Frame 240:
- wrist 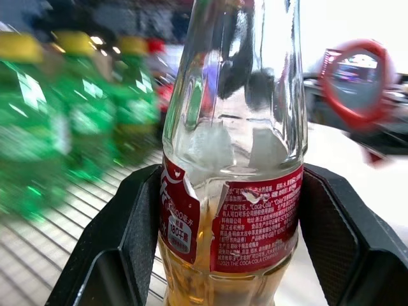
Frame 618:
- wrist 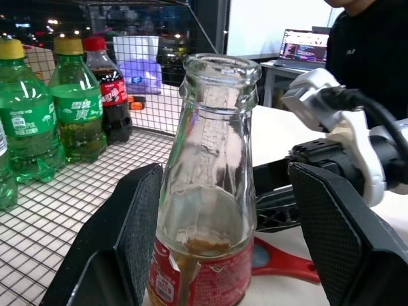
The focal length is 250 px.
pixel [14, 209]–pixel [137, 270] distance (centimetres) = 27.1
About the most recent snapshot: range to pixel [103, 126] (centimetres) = 38.2
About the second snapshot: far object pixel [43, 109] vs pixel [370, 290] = pixel [43, 109]
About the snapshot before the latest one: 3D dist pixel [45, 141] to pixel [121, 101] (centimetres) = 10.8
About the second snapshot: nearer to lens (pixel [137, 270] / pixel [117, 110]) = pixel [137, 270]
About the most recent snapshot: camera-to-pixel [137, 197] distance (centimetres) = 7.2
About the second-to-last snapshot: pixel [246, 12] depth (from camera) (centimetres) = 6.7
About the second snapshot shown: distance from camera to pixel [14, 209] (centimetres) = 26.5
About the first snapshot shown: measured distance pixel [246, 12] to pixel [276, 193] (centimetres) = 5.0
